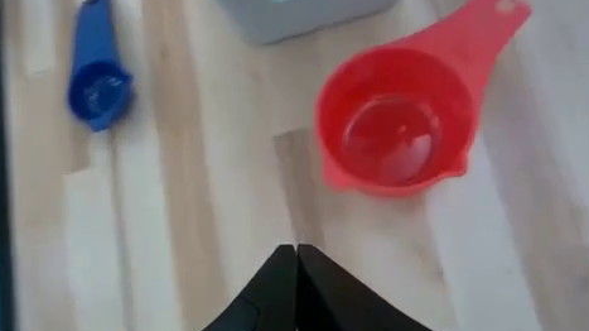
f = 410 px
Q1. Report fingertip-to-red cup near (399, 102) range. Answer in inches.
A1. 7.6

